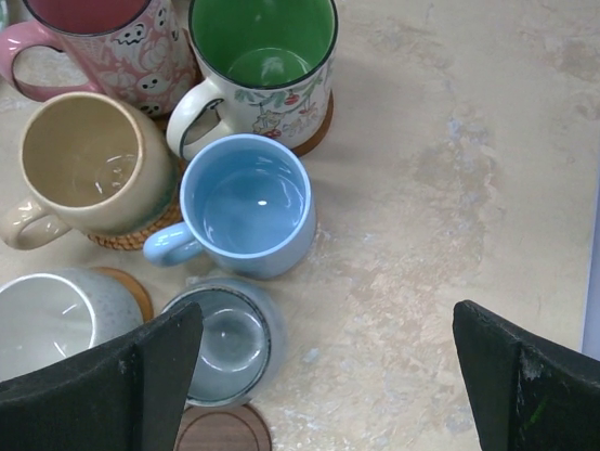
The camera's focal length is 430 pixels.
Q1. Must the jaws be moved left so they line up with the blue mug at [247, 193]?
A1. Yes

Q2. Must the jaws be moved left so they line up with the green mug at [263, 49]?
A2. Yes

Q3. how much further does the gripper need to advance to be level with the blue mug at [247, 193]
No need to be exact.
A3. 0.20 metres

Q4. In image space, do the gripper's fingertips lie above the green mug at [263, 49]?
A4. No

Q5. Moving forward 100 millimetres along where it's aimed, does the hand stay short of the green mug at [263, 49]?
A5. Yes

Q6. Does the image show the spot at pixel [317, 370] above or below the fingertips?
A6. Below

